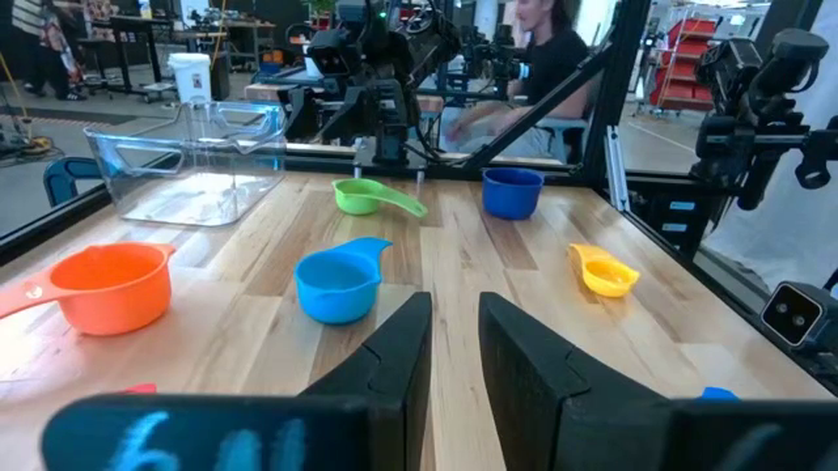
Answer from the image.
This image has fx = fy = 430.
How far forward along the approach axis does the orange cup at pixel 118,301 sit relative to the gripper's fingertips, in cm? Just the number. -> 18.6
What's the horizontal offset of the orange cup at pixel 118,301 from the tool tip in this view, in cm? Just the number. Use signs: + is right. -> -24.2
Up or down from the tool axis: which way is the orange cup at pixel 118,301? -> down
